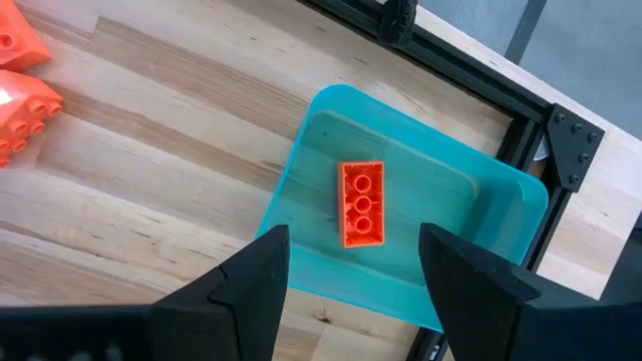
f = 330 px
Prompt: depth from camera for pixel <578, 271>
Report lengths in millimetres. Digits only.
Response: 335

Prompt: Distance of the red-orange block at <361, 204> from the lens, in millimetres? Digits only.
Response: 256

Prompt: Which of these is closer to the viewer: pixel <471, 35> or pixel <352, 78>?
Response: pixel <352, 78>

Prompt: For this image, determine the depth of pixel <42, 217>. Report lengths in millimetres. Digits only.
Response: 225

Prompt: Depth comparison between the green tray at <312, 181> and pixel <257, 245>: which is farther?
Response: green tray at <312, 181>

